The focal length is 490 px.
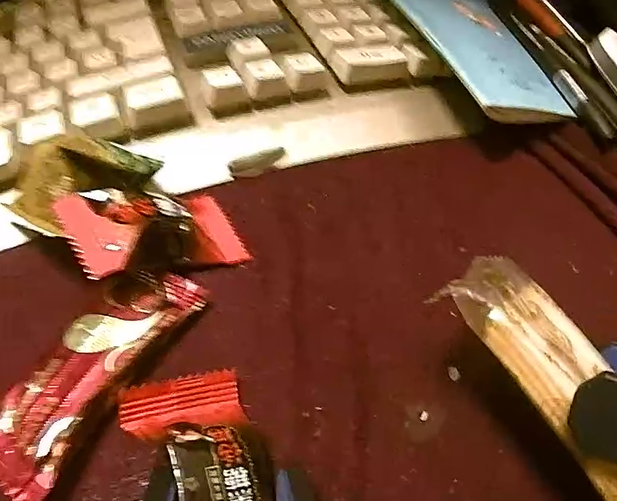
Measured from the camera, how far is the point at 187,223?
0.162 metres

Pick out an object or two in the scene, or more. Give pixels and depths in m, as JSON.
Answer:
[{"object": "bar", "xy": [531, 341], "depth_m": 0.110}, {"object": "long dark red packet", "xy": [84, 380], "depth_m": 0.127}, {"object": "maroon cloth", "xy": [411, 277], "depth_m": 0.173}, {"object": "white keyboard", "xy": [92, 69], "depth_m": 0.206}]

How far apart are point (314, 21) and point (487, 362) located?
0.185 m

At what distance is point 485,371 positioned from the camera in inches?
5.90

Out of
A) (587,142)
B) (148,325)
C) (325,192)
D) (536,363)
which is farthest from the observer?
(587,142)

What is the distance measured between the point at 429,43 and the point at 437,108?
0.035 meters

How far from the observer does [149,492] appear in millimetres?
91

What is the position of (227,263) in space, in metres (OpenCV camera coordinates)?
(-0.028, 0.004, 0.170)

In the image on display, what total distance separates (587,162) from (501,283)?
5.63 inches

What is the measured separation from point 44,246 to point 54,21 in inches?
5.42

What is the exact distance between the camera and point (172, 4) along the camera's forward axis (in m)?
0.236

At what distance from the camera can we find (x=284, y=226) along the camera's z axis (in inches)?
7.27

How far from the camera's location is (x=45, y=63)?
0.680ft

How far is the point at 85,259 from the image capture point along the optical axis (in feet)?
0.442

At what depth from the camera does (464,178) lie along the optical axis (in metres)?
0.212

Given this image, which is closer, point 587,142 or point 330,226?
point 330,226

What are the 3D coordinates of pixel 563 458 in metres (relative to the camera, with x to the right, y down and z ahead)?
(0.084, 0.060, 0.132)

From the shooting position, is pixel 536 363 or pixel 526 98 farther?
pixel 526 98
